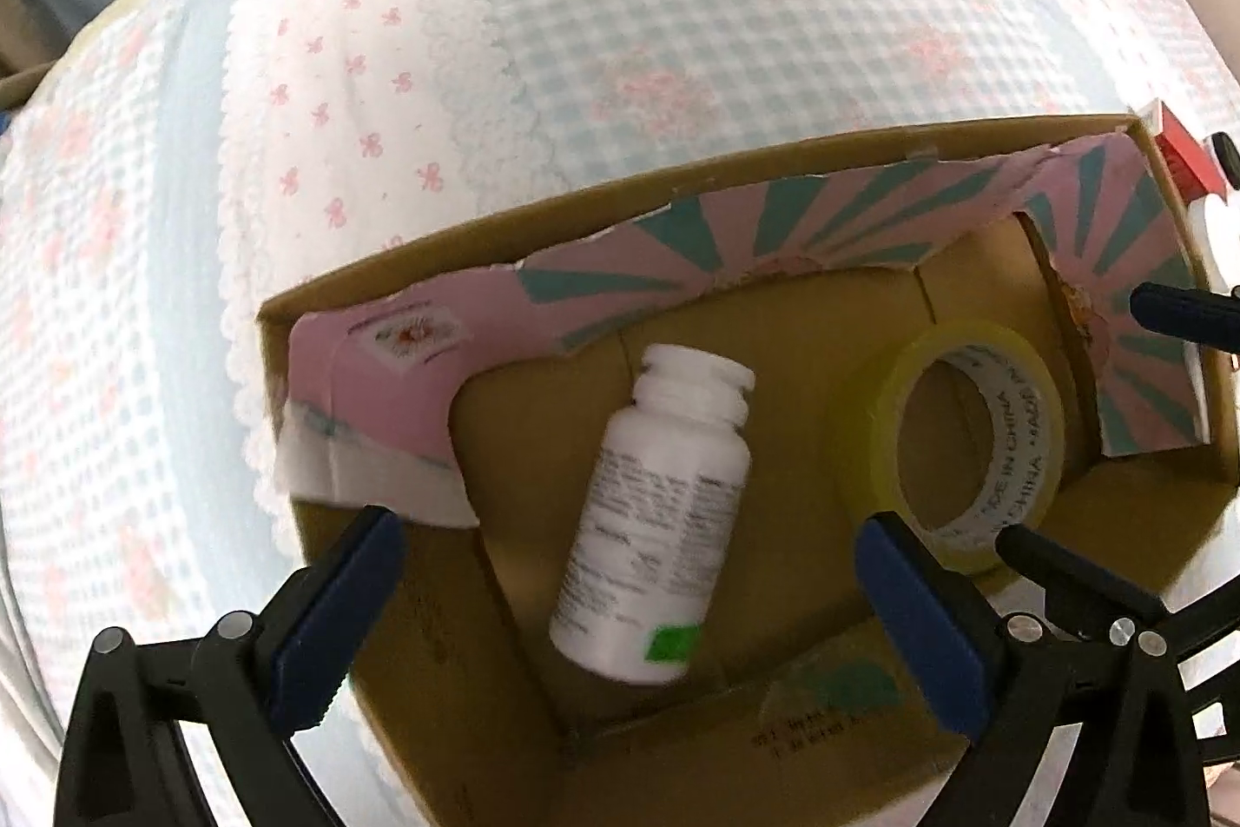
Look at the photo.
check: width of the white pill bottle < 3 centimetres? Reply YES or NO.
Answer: NO
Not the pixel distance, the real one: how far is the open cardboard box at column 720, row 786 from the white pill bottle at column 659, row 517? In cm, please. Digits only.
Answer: 8.9
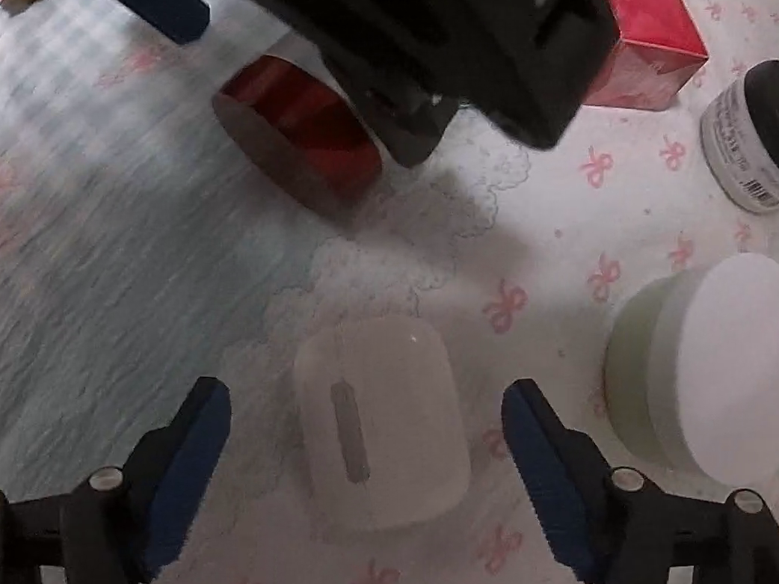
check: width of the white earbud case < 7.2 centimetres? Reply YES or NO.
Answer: YES
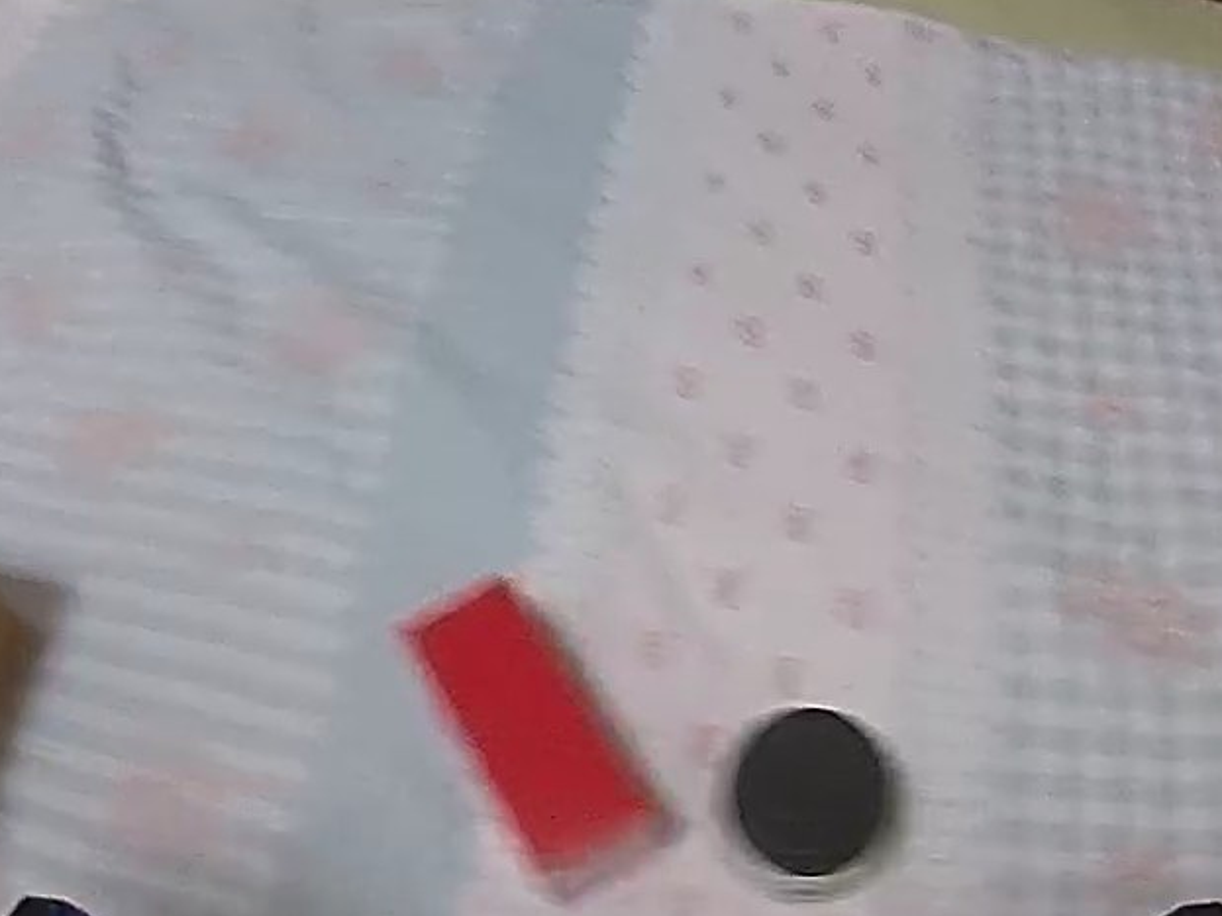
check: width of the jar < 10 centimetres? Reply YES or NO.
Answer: YES
